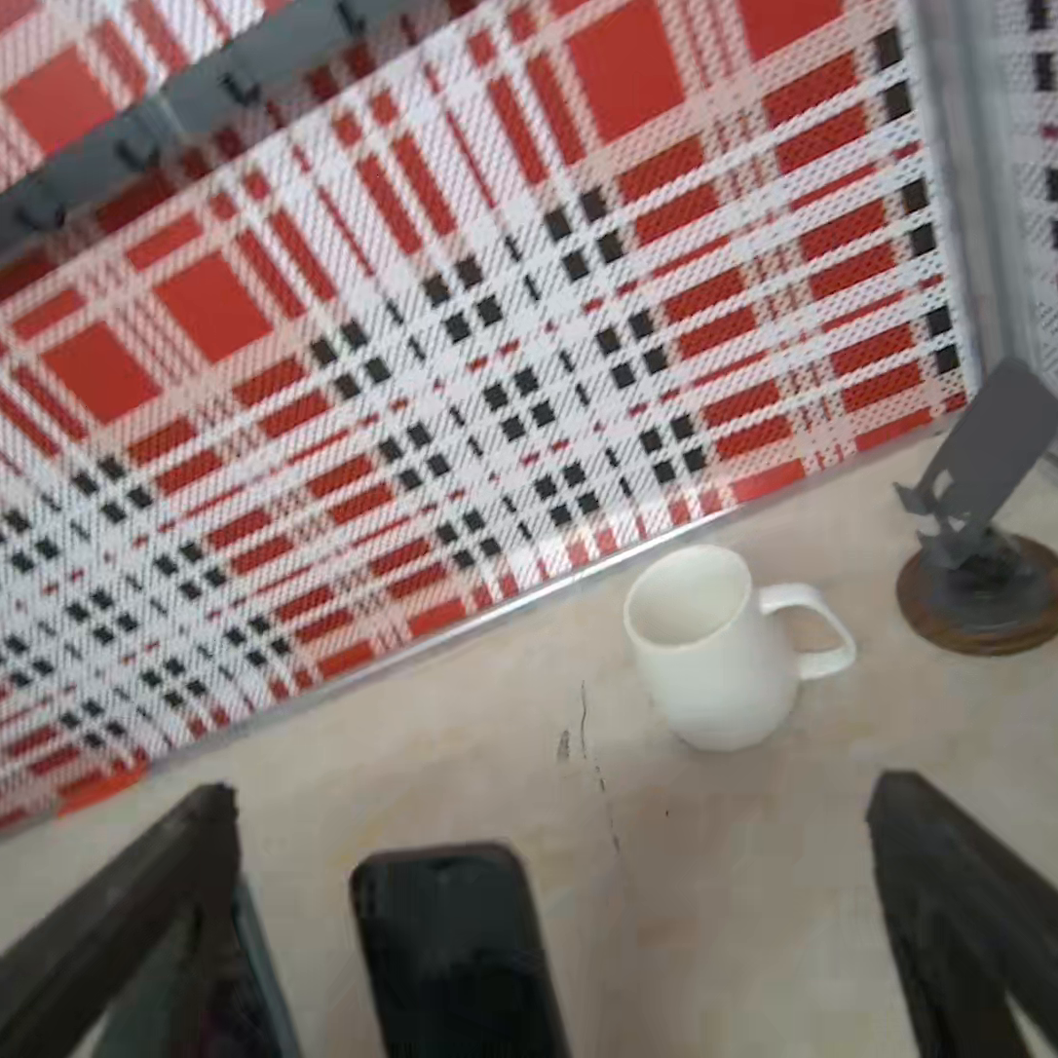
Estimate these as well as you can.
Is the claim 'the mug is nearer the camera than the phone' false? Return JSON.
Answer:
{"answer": "yes"}
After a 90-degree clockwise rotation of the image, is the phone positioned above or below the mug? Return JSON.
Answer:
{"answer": "above"}
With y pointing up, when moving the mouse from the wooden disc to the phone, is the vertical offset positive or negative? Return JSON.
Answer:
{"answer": "negative"}
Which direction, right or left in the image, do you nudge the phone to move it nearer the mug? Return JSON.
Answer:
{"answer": "right"}
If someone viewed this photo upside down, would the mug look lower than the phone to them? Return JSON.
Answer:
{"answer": "yes"}
